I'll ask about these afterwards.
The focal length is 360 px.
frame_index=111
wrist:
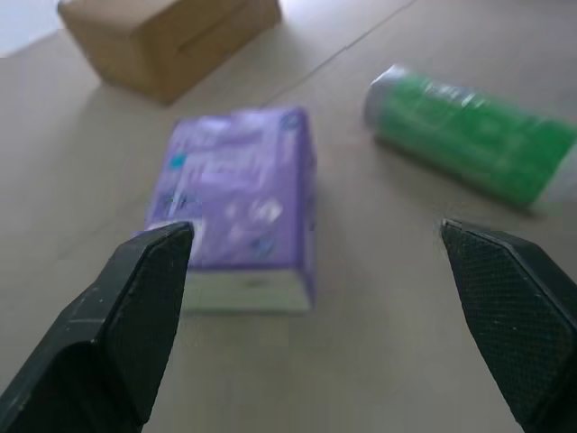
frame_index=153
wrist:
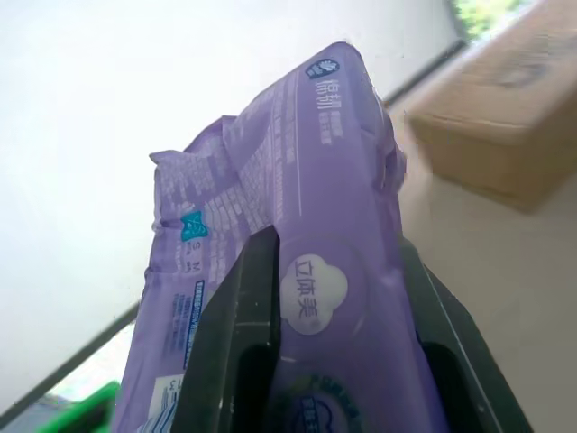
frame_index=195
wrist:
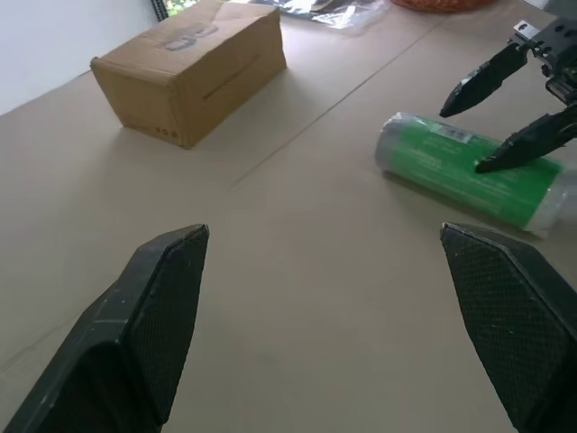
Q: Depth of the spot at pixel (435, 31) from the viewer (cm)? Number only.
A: 50.6
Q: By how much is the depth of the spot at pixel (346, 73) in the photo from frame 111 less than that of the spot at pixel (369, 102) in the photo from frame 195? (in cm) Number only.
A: 5.6
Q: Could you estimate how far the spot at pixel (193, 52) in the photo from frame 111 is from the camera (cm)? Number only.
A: 36.9
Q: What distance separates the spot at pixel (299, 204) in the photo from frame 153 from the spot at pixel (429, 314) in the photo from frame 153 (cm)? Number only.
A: 3.3
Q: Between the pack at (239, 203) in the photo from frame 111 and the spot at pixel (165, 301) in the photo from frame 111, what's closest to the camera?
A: spot at pixel (165, 301) in the photo from frame 111
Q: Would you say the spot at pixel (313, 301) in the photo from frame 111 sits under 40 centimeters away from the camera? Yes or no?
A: Yes.
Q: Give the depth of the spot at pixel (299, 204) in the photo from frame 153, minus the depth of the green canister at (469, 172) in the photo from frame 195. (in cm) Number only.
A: -19.4
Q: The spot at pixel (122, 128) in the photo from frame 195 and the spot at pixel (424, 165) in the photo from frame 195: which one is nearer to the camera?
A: spot at pixel (424, 165) in the photo from frame 195
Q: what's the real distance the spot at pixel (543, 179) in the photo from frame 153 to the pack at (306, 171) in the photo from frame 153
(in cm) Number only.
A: 30.2
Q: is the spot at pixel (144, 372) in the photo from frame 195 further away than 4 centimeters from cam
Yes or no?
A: Yes.
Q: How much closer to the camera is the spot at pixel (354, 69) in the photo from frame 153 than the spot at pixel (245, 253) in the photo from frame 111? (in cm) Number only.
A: 7.2
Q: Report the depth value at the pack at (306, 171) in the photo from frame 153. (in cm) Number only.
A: 8.1
